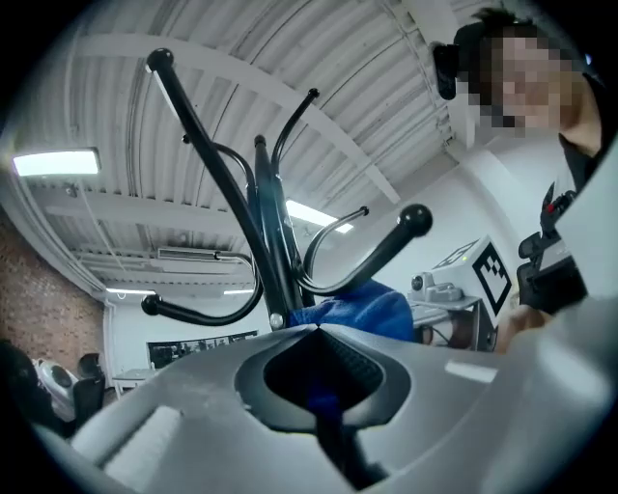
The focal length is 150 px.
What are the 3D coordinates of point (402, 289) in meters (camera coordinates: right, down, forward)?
(1.574, 0.673, 2.374)

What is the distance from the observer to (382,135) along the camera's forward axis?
149.6cm

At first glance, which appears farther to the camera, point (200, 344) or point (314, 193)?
point (200, 344)

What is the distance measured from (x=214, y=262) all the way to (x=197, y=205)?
1.185 metres

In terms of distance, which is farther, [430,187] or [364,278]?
[430,187]

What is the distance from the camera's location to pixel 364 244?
2.915 metres

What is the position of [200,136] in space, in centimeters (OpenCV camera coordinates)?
(-8.7, -8.9, 7.7)

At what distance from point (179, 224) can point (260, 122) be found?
1502mm

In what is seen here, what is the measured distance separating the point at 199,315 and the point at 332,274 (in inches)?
134.12

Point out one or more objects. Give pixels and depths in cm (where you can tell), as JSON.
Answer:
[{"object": "cloth", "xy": [359, 312]}, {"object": "pole", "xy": [276, 256], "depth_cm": 15.3}]

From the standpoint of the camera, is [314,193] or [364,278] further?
[314,193]

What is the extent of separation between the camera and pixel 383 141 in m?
1.578

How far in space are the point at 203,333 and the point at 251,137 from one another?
4.946m

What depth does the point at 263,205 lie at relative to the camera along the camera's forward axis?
18.2 cm

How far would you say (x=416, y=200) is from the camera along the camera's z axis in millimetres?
2202

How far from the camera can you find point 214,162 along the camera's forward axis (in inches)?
3.60

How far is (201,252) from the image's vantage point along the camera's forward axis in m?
2.177

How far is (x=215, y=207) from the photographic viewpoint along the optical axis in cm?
177.8
